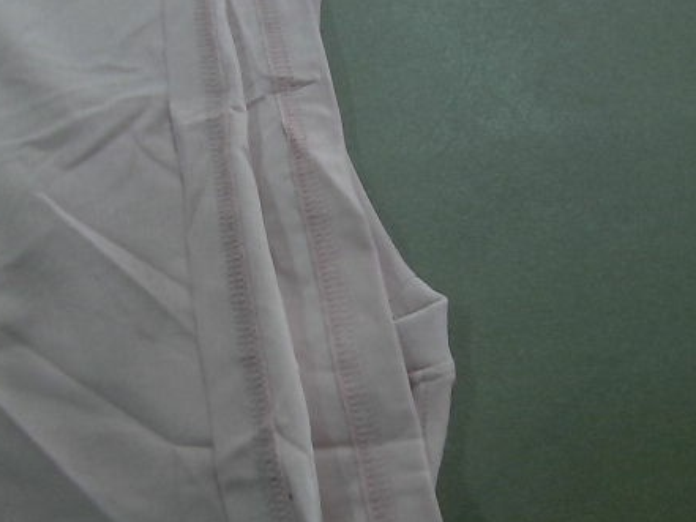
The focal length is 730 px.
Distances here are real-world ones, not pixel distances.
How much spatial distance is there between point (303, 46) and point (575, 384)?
0.147m

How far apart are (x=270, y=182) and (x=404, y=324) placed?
6.5 centimetres

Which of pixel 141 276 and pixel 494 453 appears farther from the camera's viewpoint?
pixel 141 276

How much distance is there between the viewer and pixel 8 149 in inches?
9.98

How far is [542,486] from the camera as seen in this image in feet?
0.675

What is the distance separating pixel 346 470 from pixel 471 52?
0.149 meters

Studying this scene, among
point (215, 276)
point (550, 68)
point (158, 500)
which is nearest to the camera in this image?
point (158, 500)

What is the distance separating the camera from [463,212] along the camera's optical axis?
0.237 metres

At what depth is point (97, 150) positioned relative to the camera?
251 mm

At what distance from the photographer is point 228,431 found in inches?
8.40

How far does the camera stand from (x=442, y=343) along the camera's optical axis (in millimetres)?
221

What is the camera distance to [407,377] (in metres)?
0.217

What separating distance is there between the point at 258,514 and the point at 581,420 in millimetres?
97

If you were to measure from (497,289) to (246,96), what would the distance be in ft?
0.354

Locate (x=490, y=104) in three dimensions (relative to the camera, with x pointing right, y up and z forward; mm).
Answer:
(49, 54, 250)

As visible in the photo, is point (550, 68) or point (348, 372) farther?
point (550, 68)

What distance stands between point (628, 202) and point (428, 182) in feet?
0.213

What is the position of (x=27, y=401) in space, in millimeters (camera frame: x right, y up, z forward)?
(-97, -43, 222)

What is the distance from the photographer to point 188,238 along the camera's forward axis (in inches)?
9.31

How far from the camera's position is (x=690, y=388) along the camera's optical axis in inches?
8.38

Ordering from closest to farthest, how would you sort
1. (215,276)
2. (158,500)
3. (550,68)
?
1. (158,500)
2. (215,276)
3. (550,68)

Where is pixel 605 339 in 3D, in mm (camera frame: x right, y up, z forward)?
(78, -24, 219)
